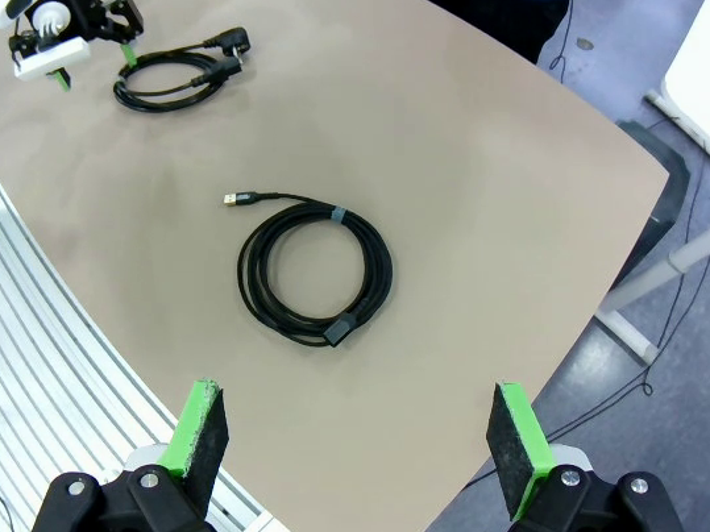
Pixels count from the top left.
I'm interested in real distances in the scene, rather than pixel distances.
**Now find how far the point at (x=601, y=84) is from the point at (x=501, y=141).**
Around 1.52 metres

**Report the depth value at the point at (x=660, y=331).**
Around 1.32 metres

**Tell me if the point at (x=501, y=141) is farther away than the point at (x=694, y=203). True or false?**
False

**Is the point at (x=231, y=149) more remote from the camera than the point at (x=605, y=100)? True or false?**
False

**how far away is the point at (x=660, y=331) from the point at (x=231, y=149)**
Around 1.43 metres

